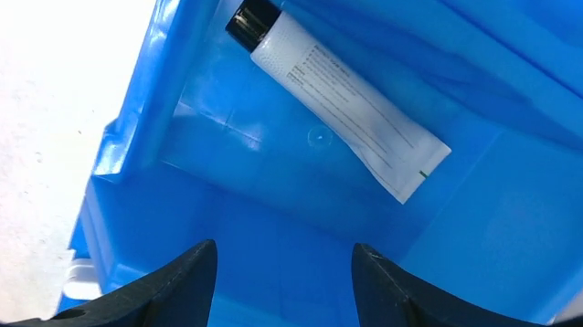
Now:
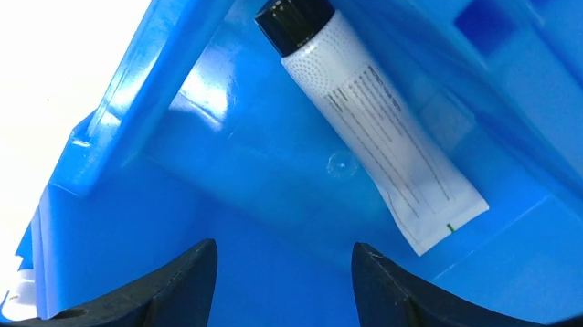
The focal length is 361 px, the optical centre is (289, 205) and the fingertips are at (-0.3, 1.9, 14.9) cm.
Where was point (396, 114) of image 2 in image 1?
[345, 79]
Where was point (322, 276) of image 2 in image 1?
[323, 239]
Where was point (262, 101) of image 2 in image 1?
[245, 95]
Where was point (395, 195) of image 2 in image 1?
[365, 149]
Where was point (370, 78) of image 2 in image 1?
[318, 54]
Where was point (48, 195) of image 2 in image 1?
[93, 185]
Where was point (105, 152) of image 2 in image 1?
[129, 147]
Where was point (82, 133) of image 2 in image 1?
[112, 130]
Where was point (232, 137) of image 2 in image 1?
[227, 130]
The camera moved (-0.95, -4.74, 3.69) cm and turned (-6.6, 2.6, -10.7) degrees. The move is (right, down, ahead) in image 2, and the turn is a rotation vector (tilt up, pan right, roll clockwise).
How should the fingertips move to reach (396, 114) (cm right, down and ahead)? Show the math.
Same point in image 1: (345, 79)
Lens distortion: small
Corrected for the turn = (345, 79) rotated by (6.6, -2.6, 10.7) degrees = (358, 43)
Shift in y = 43 - 114 = -71 px
Pixels from centre = 43 - 205 = -162 px
Depth = (focal length * move down - pixels from centre * move ahead) / shift = (361 * (-4.74) - (-162) * 3.69) / (-71) = (-1711.14 - (-597.78)) / (-71) = -1113.36 / (-71) = 15.7 cm
Right of the camera = (x - centre x) * depth / focal length = (396 - 289) * 15.7 / 361 = 4.7 cm
Down from the camera = (y - centre y) * depth / focal length = (114 - 205) * 15.7 / 361 = -4.0 cm
From the fingertips = (right, down, depth) - fingertips = (4.7, -4.0, 15.7) - (-0.3, 1.9, 14.9) = (5.0, -5.9, 0.8) cm
Between the fingers? no
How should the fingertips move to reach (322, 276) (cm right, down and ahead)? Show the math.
Same point in image 1: (323, 239)
Lens distortion: small
Corrected for the turn = (323, 239) rotated by (6.6, -2.6, 10.7) degrees = (303, 202)
Shift in y = 202 - 276 = -74 px
Pixels from centre = 202 - 205 = -3 px
Depth = (focal length * move down - pixels from centre * move ahead) / shift = (361 * (-4.74) - (-3) * 3.69) / (-74) = (-1711.14 - (-11.07)) / (-74) = -1700.07 / (-74) = 23.0 cm
Right of the camera = (x - centre x) * depth / focal length = (322 - 289) * 23.0 / 361 = 2.1 cm
Down from the camera = (y - centre y) * depth / focal length = (276 - 205) * 23.0 / 361 = 4.5 cm
From the fingertips = (right, down, depth) - fingertips = (2.1, 4.5, 23.0) - (-0.3, 1.9, 14.9) = (2.4, 2.6, 8.1) cm
Between the fingers? no
